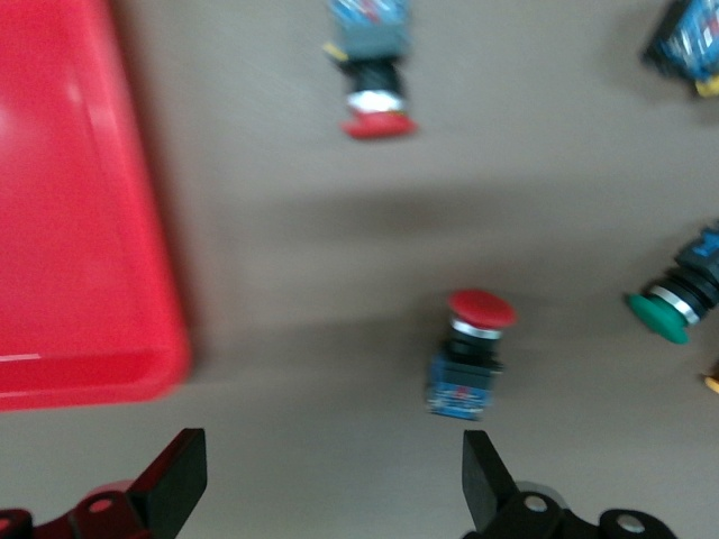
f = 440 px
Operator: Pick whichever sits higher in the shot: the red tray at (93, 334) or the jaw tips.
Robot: The red tray at (93, 334).
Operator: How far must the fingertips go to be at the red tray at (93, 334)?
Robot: 21.5 cm.
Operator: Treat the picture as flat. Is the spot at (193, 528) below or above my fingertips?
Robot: Below.
